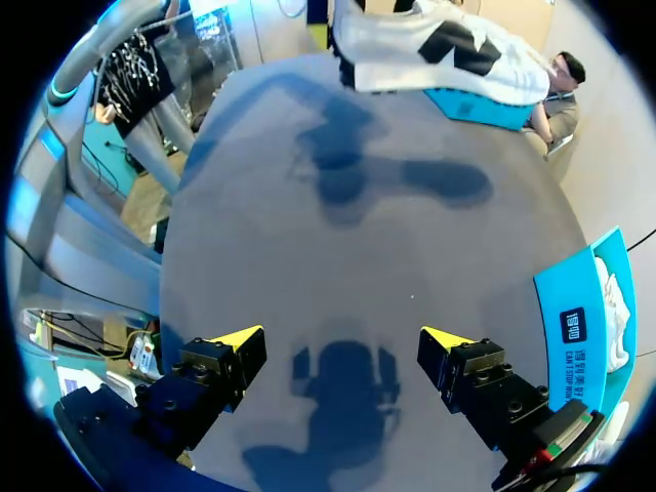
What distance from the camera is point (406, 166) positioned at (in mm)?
348

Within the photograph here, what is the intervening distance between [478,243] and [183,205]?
530 millimetres

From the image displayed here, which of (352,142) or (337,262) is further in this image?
(352,142)

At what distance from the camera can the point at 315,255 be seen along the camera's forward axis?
29.1 centimetres

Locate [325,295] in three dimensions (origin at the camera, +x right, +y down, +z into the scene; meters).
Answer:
(-0.022, 0.056, 0.271)

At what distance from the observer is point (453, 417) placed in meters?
0.202

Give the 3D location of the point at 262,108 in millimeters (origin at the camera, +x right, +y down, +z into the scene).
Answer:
(-204, -369, 436)

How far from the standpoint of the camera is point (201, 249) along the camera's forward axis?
0.297 metres

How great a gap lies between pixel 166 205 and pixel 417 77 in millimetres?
1847

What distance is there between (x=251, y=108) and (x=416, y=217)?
1.639ft

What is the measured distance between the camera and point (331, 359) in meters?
0.242

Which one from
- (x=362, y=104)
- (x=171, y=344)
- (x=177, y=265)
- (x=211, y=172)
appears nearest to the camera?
(x=171, y=344)

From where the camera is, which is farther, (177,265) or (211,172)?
(211,172)

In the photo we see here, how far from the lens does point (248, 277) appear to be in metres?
0.280

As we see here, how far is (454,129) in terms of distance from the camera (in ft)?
1.301

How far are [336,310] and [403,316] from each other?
0.085 metres

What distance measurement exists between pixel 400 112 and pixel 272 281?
1.483 ft

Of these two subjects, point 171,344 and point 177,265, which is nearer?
point 171,344

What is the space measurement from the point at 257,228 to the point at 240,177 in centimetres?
12.1

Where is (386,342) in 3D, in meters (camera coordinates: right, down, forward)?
(0.055, 0.113, 0.248)

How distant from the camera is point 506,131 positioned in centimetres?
41.6

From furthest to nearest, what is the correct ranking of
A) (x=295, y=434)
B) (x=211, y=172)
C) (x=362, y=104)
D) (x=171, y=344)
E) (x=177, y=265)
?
(x=362, y=104) → (x=211, y=172) → (x=177, y=265) → (x=171, y=344) → (x=295, y=434)

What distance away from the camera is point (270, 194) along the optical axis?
33.0 centimetres
